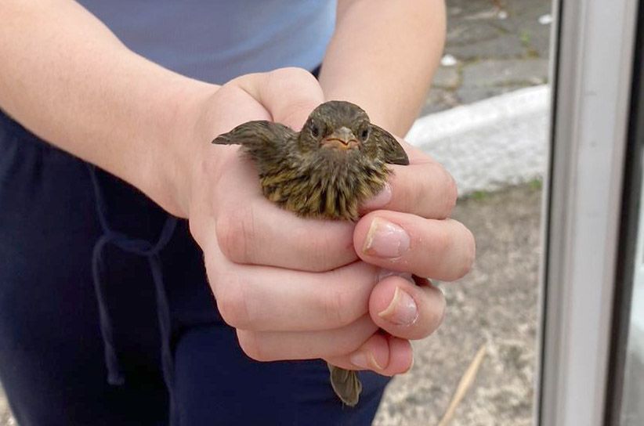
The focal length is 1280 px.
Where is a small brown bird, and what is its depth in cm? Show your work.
Pixel: (323, 174)
Opposite edges: (311, 113), (356, 402)
Span in the image = sqrt((356 - 311)^2 + (402 - 113)^2) = 292 px
True span ≈ 13.0 cm
Depth = focal length * true span / span in the image = 1280 * 13.0 / 292 = 57.0 cm
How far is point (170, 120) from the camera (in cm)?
59.9
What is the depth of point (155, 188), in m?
0.609
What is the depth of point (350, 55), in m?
0.689
